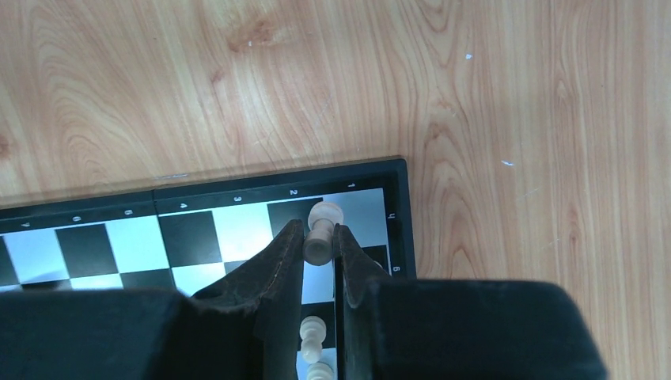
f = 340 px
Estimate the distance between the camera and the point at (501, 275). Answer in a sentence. The point at (501, 275) sits about 211 mm away.
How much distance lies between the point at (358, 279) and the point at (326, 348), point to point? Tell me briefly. roughly 145 mm
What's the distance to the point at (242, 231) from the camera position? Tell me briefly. Depth: 193 mm.
